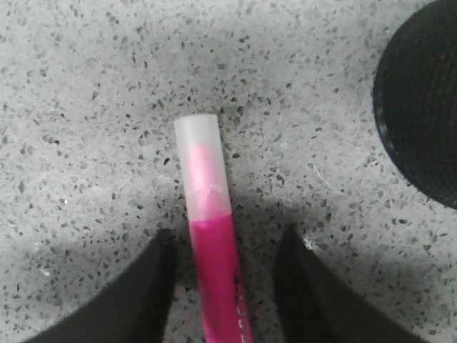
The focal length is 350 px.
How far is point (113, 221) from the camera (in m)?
0.126
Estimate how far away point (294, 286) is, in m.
0.094
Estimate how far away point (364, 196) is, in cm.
12.7
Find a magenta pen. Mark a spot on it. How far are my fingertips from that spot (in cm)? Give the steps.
Where the fingertips would meet: at (227, 257), depth ≈ 11.6 cm
Magenta pen: at (226, 318), depth ≈ 11.2 cm
Forward = object depth - fingertip depth = 11.2 - 11.6 = -0.4 cm
Right of the fingertips ≈ -0.1 cm
Down from the fingertips ≈ 1.8 cm
Total distance = sqrt(forward^2 + right^2 + down^2) = sqrt((-0.4)^2 + (-0.1)^2 + 1.8^2) = 1.8 cm
